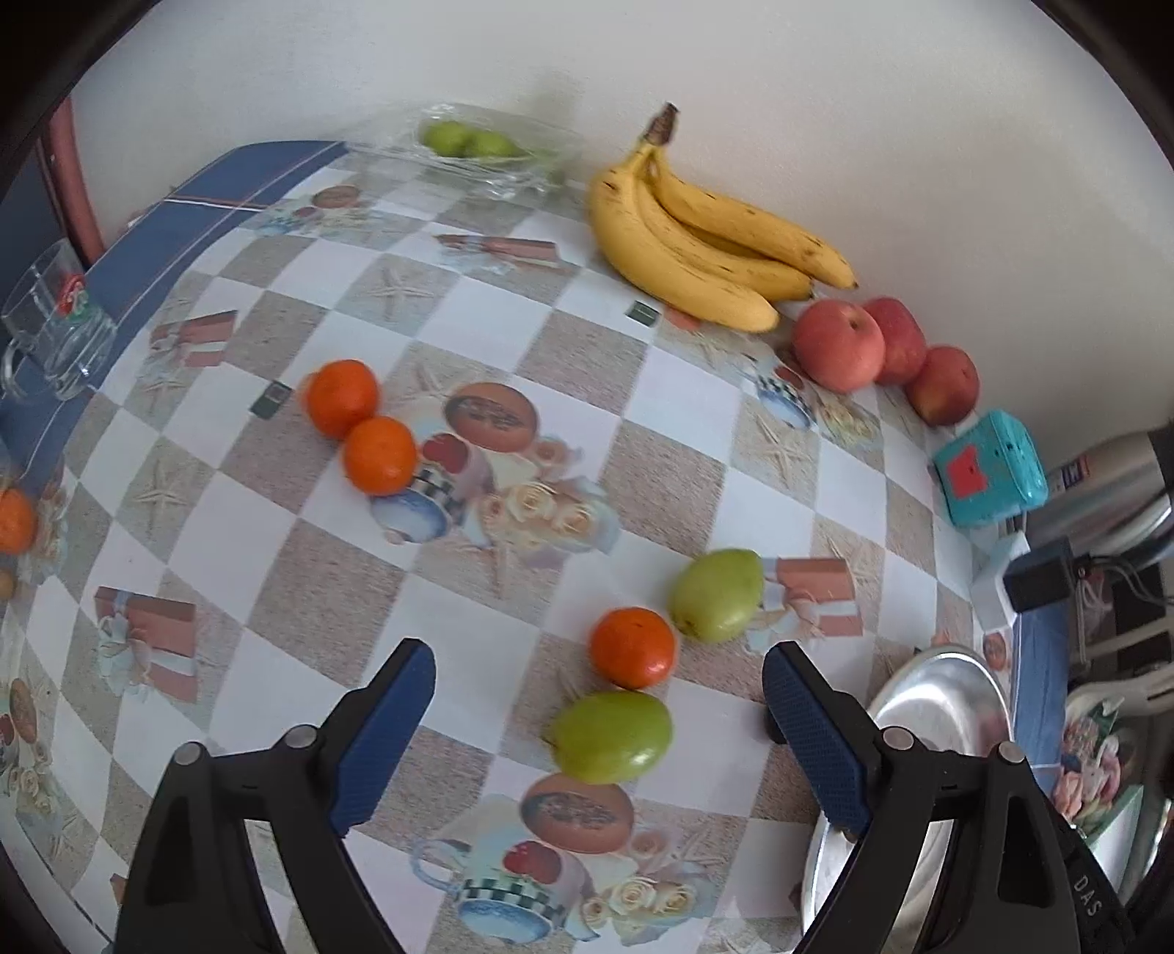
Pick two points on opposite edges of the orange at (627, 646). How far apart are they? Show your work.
Actual size ≈ 3.8 cm
Edge pixels: (589, 637), (677, 659)
Size in the image = √((677 - 589)² + (659 - 637)²) = 91 px
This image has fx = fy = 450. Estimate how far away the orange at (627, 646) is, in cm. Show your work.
Depth = focal length × actual size / size in the image = 450 × 3.8 / 91 = 18.8 cm
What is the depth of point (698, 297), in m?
0.271
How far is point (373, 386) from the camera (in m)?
0.192
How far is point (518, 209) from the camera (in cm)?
30.5
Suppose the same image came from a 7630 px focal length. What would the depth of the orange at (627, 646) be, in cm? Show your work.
Depth = focal length × actual size / size in the image = 7630 × 3.8 / 91 = 318.6 cm
